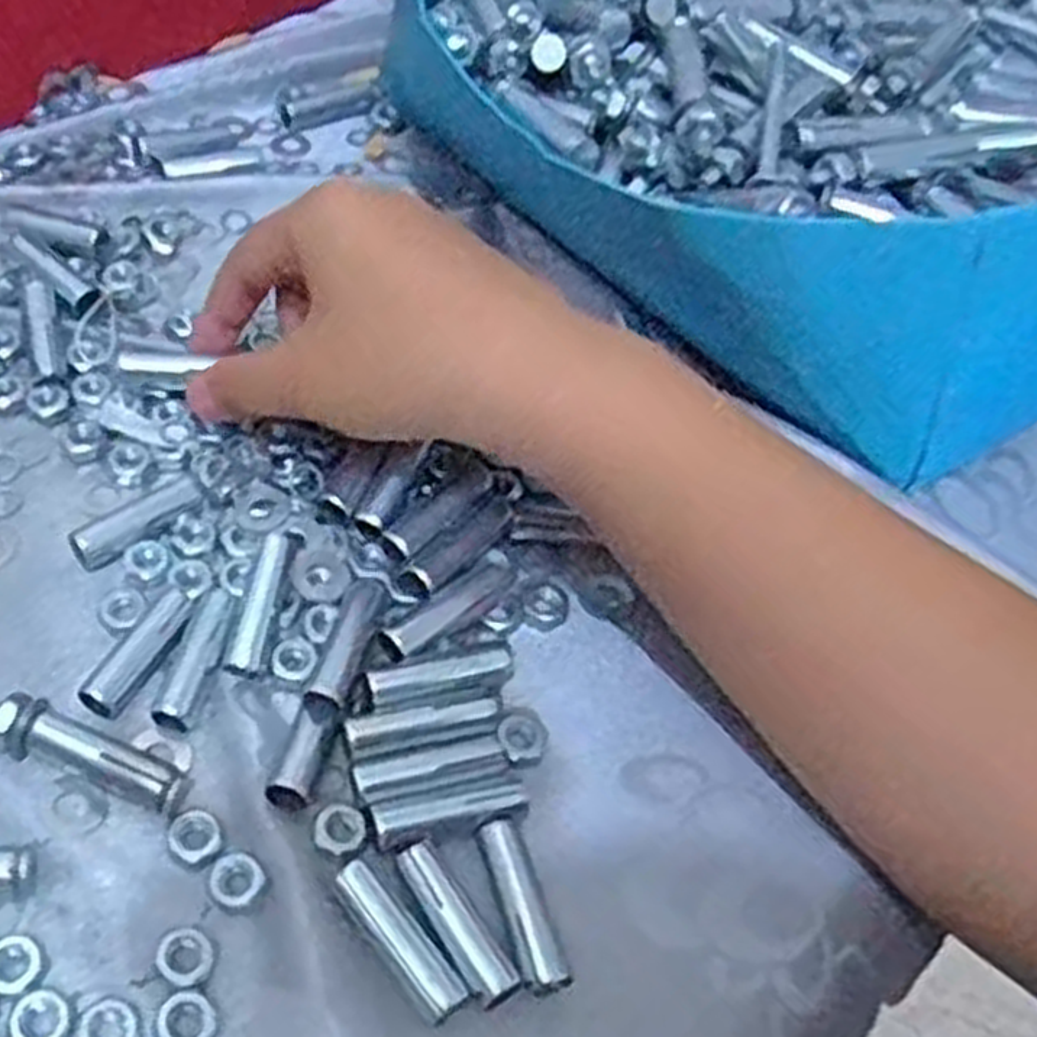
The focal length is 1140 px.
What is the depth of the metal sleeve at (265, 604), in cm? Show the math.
Endpoints: (284, 531), (239, 674)
Physical span ≈ 4.2 cm
Span in the image = √((284 - 239)² + (674 - 531)²) = 150 px
Depth = focal length × physical span / span in the image = 1140 × 4.2 / 150 = 31.9 cm
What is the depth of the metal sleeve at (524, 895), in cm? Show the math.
Endpoints: (496, 818), (552, 991)
Physical span ≈ 4.3 cm
Span in the image = √((552 - 496)² + (991 - 818)²) = 182 px
Depth = focal length × physical span / span in the image = 1140 × 4.3 / 182 = 26.9 cm
